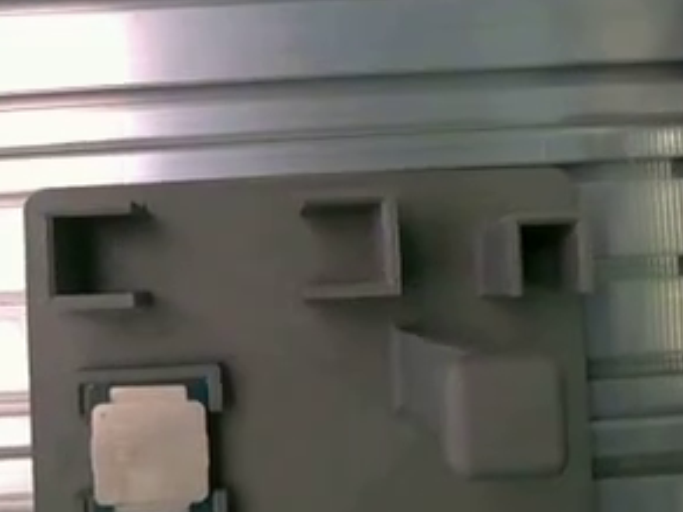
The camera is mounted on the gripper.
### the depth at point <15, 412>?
Point <15, 412> appears at a camera distance of 36.0 centimeters.

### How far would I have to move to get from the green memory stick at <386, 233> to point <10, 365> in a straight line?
I can't tell, because I don't see any green memory stick.

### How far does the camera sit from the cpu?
In camera coordinates, the cpu has a depth of 34.2 centimeters.

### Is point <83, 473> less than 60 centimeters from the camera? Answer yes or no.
yes

